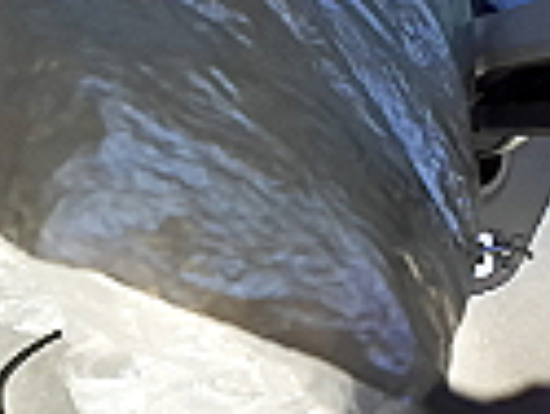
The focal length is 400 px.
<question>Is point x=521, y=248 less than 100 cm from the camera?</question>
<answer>yes</answer>
